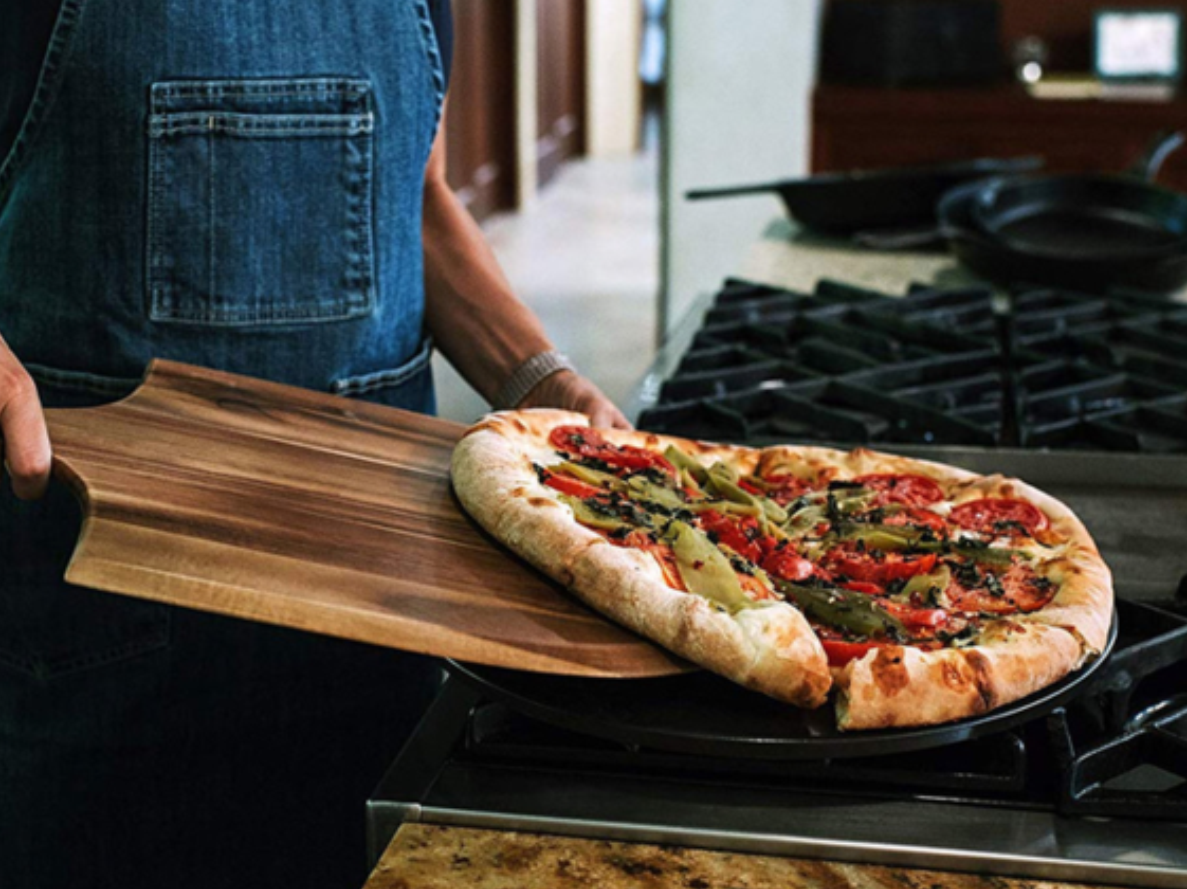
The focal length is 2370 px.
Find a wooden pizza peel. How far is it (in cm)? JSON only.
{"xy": [282, 515], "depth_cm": 125.1}
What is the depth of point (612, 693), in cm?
118.4
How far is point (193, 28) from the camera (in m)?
1.45
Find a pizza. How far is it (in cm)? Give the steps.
Position in the image: (802, 564)
Endpoints: (453, 481), (1107, 633)
Apparent size = sqrt((1107 - 453)^2 + (633 - 481)^2) = 671 px
True size ≈ 36.2 cm
Distance from the camera = focal length * true size / apparent size = 2370 * 36.2 / 671 = 127.9 cm
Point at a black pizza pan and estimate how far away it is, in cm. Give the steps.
Position in the image: (739, 714)
Endpoints: (447, 663), (1088, 688)
Apparent size = sqrt((1088 - 447)^2 + (688 - 663)^2) = 641 px
True size ≈ 31.3 cm
Distance from the camera = focal length * true size / apparent size = 2370 * 31.3 / 641 = 115.7 cm
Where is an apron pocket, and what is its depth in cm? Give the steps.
Position in the image: (30, 570)
Endpoints: (28, 367), (49, 676)
Apparent size = sqrt((49 - 28)^2 + (676 - 367)^2) = 310 px
True size ≈ 19.6 cm
Distance from the camera = focal length * true size / apparent size = 2370 * 19.6 / 310 = 149.8 cm
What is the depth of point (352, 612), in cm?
115.2
